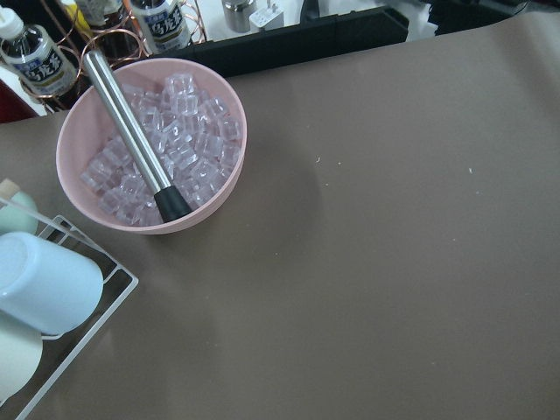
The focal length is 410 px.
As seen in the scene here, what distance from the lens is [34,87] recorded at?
1.724 feet

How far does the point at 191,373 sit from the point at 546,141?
49.7 cm

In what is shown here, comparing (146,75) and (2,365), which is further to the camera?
(146,75)

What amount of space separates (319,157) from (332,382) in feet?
0.846

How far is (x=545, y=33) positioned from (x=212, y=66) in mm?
454

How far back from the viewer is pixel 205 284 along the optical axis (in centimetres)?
45.9

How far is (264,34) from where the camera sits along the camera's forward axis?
0.516 m

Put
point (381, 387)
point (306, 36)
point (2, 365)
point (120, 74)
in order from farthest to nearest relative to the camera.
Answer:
point (306, 36) > point (120, 74) > point (381, 387) > point (2, 365)

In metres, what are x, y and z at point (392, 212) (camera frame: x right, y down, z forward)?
(0.131, 0.000, 0.477)

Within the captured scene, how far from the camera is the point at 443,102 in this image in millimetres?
522

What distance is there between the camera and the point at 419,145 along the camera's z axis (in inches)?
19.83

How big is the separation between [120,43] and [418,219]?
0.498m

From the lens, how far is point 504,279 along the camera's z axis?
0.444 m

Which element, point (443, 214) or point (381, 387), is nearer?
point (381, 387)

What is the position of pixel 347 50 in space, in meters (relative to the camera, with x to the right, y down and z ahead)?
(0.093, -0.223, 0.559)

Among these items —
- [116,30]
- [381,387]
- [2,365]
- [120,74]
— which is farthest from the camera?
[116,30]

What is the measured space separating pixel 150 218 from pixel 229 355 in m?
0.170

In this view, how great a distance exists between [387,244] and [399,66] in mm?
249

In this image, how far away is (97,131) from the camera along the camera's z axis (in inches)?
17.94

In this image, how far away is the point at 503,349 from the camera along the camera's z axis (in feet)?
1.380

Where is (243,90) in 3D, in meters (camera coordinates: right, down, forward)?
(-0.049, -0.163, 0.543)

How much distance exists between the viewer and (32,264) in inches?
12.37

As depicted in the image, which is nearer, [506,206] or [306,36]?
[506,206]
